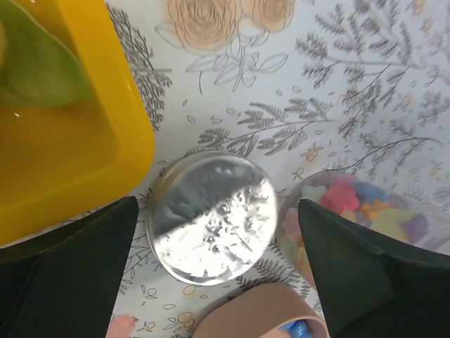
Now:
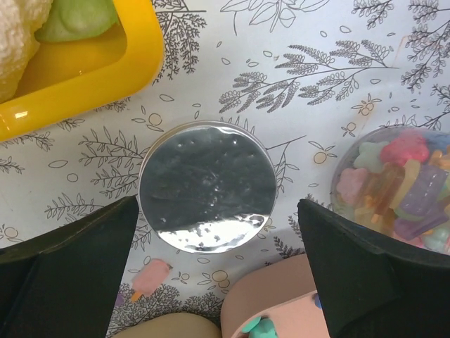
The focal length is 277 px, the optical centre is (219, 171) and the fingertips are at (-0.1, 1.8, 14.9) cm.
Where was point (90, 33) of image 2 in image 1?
[48, 103]
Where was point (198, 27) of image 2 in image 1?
[163, 86]
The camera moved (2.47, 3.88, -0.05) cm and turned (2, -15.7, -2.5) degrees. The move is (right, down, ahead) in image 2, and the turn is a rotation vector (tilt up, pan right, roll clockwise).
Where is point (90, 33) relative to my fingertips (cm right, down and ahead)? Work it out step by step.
Same point in image 1: (48, 103)
Lens distortion: small
Without the rotation = (48, 103) rotated by (-2, 15.7, 2.5) degrees = (143, 115)
Parallax in y = 115 − 33 = 82 px
Pixels from centre = 115 − 171 = -56 px
Depth = (focal length × move down − pixels from centre × move ahead) ÷ parallax = (277 × 3.88 − (-56) × (-0.05)) ÷ 82 = (1074.76 − 2.8) ÷ 82 = 1071.96 ÷ 82 = 13.1 cm
Right of the camera ≈ -6.2 cm
Down from the camera ≈ -6.7 cm
Offset = (right, down, depth) − fingertips = (-6.2, -6.7, 13.1) − (-0.1, 1.8, 14.9) = (-6.1, -8.5, -1.8) cm
If I closed now, would that point be between the fingertips? no
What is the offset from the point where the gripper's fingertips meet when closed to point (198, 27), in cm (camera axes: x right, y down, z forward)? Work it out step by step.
Same point in image 1: (163, 86)
Lens distortion: small
Without the rotation = (163, 86) rotated by (-2, 15.7, 2.5) degrees = (243, 97)
Parallax in y = 97 − 27 = 70 px
Pixels from centre = 97 − 171 = -74 px
Depth = (focal length × move down − pixels from centre × move ahead) ÷ parallax = (277 × 3.88 − (-74) × (-0.05)) ÷ 70 = (1074.76 − 3.7) ÷ 70 = 1071.06 ÷ 70 = 15.3 cm
Right of the camera ≈ -1.2 cm
Down from the camera ≈ -8.1 cm
Offset = (right, down, depth) − fingertips = (-1.2, -8.1, 15.3) − (-0.1, 1.8, 14.9) = (-1.1, -9.9, 0.4) cm
If I closed now, would that point be between the fingertips? no
